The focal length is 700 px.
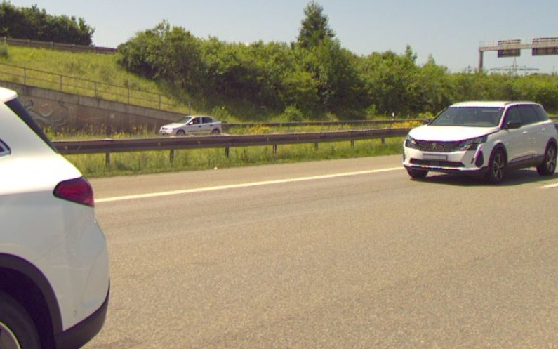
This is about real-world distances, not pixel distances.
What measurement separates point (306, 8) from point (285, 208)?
191 ft

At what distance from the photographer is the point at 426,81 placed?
69.7 meters

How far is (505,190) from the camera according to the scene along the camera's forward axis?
1335 centimetres

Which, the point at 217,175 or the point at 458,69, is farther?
the point at 458,69

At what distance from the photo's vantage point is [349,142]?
23.1m

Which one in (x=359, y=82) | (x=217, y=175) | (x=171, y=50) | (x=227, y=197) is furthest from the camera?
(x=359, y=82)

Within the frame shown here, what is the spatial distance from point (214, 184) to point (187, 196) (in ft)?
6.17

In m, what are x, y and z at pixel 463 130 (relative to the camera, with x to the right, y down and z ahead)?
(3.59, -0.88, 14.91)

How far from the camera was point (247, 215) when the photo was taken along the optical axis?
9686 mm

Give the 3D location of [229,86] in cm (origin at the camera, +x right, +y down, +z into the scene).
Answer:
(-390, -668, 5482)

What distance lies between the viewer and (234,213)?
31.9ft

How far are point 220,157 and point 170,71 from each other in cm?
3417

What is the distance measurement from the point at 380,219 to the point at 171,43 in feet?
137

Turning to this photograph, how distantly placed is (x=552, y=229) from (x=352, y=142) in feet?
47.0

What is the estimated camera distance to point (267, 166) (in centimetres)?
1724

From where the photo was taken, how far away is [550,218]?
33.6 ft

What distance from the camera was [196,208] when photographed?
10.1 m

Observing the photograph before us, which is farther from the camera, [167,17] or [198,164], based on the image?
[167,17]

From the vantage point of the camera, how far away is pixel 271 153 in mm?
19468

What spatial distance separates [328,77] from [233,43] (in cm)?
849

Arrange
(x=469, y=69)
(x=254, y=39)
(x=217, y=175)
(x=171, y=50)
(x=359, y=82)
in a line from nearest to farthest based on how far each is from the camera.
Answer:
(x=217, y=175)
(x=171, y=50)
(x=254, y=39)
(x=359, y=82)
(x=469, y=69)

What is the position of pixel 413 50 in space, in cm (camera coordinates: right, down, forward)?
(1326, -1204, 7335)

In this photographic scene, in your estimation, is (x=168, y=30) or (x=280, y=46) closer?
(x=168, y=30)
